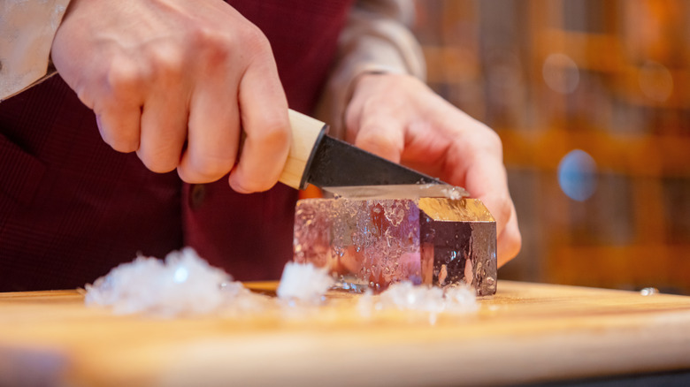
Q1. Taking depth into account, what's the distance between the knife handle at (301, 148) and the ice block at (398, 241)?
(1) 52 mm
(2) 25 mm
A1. 1

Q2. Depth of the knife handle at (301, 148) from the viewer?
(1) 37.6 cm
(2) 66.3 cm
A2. 1

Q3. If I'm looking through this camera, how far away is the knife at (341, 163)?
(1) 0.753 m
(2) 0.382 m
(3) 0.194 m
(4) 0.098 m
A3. 2

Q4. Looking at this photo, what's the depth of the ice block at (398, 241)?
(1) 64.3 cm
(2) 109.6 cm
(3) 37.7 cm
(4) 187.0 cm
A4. 3

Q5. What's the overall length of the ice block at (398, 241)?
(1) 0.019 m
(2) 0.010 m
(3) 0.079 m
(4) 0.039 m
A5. 3

